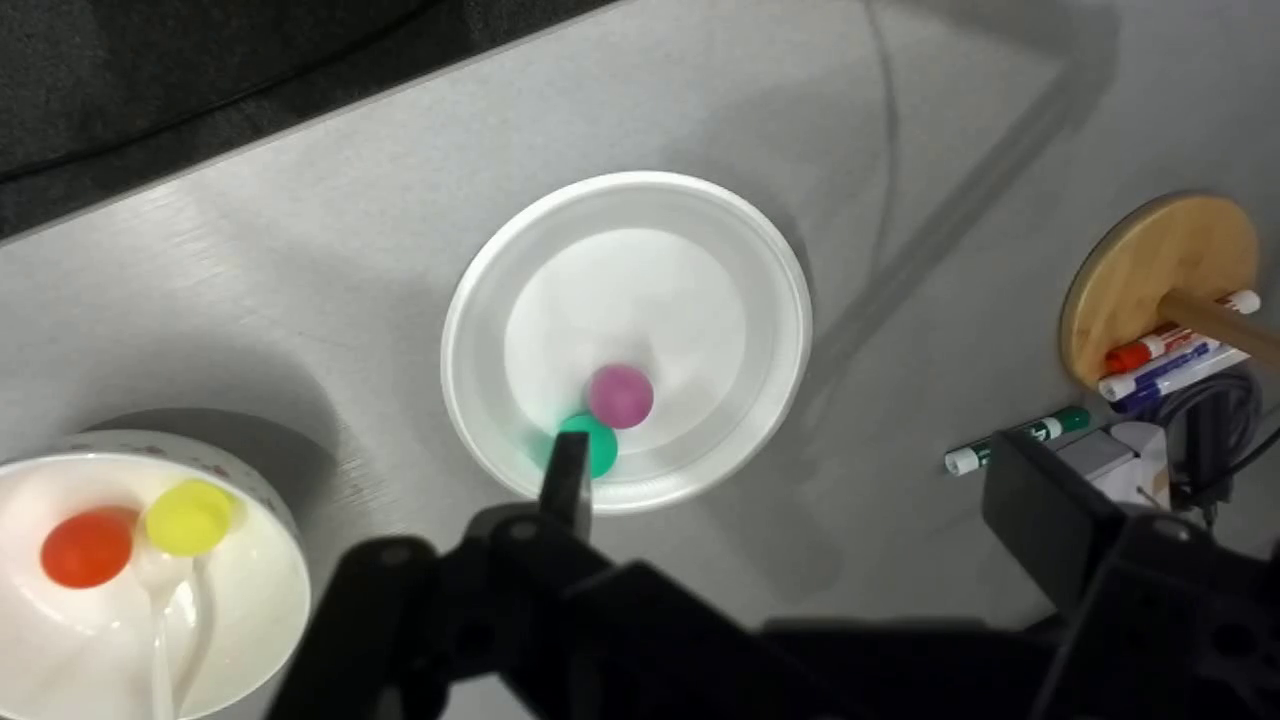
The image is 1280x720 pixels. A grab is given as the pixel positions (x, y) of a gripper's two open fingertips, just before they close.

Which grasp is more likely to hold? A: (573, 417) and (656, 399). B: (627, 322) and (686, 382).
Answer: A

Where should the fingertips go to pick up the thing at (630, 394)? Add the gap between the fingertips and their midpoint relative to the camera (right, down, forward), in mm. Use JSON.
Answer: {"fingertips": [[560, 400], [658, 403]], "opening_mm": 64, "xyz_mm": [-21, 24, 464]}

